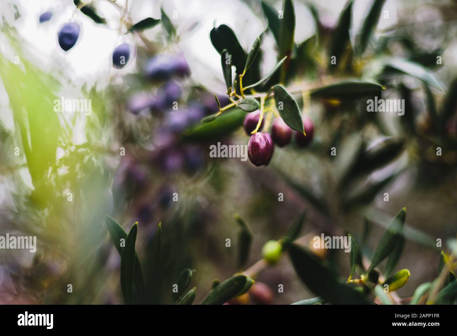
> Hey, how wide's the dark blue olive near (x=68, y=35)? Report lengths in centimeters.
1.3 centimeters
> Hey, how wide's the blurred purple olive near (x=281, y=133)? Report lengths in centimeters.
1.3 centimeters
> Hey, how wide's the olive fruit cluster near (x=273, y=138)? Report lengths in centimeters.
3.9 centimeters
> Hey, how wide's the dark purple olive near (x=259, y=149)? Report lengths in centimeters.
1.3 centimeters
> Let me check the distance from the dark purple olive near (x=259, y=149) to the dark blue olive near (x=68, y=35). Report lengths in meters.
0.149 meters
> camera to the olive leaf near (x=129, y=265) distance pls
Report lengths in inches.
10.1 inches
